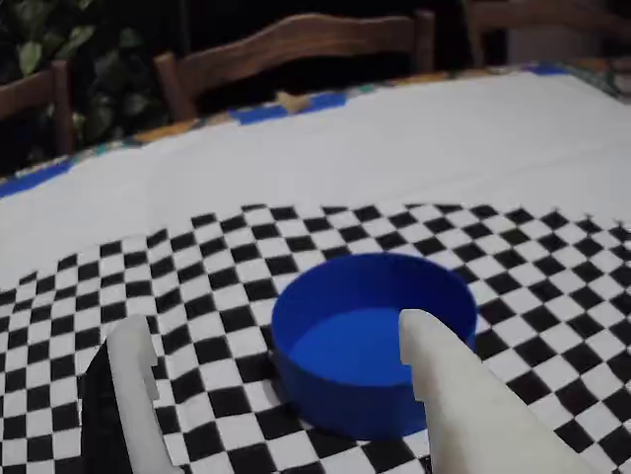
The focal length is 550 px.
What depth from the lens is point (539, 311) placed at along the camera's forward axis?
0.305 meters

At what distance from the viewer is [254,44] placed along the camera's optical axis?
658 millimetres

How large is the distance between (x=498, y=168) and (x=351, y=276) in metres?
0.220

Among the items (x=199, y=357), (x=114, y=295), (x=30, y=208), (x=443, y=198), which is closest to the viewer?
(x=199, y=357)

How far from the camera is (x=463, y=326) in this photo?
0.271 metres

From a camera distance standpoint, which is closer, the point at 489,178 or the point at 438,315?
the point at 438,315

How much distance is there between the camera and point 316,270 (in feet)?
0.969

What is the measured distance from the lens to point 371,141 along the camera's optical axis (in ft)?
1.724

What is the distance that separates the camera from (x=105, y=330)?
12.06 inches

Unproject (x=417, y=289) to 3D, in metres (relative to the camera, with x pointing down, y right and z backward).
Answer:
(0.032, 0.036, -0.305)

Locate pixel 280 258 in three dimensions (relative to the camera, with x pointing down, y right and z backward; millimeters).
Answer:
(17, -50, -364)

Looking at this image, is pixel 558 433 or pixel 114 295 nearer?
pixel 558 433

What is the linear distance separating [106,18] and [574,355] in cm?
94.9

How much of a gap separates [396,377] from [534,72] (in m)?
0.600

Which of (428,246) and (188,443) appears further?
(428,246)

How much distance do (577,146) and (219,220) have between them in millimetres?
351

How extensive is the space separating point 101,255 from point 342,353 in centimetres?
21.7

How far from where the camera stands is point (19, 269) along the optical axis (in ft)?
1.225

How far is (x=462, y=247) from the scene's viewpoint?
0.368m

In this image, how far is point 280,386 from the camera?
27.2 cm

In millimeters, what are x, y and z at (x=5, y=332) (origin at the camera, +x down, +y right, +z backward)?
(72, -252, -303)

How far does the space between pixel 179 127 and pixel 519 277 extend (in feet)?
1.406

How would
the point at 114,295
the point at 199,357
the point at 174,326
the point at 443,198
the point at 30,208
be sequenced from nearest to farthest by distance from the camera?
the point at 199,357
the point at 174,326
the point at 114,295
the point at 443,198
the point at 30,208
